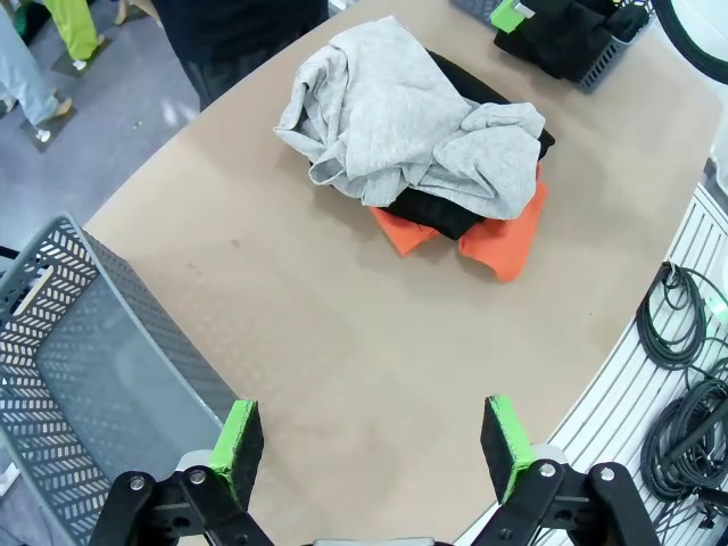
Not the pixel distance, the real one: how far is pixel [206, 342] from pixel [549, 16]?
1. 35.8 centimeters
2. 93.2 centimeters
3. 57.7 centimeters
4. 22.2 centimeters
3

Not the pixel distance, the real one: how far is pixel [67, 125] from pixel [684, 362]?
1. 142.9 centimeters
2. 240.1 centimeters
2

Not the pixel distance, the real one: how far is pixel [316, 163] from pixel [703, 259]?
1. 132.0 centimeters
2. 40.3 centimeters
3. 239.1 centimeters
4. 72.9 centimeters
4

Give me the depth of pixel [684, 362].
1. 117.7 centimeters
2. 53.5 centimeters
3. 258.9 centimeters
4. 24.3 centimeters
2

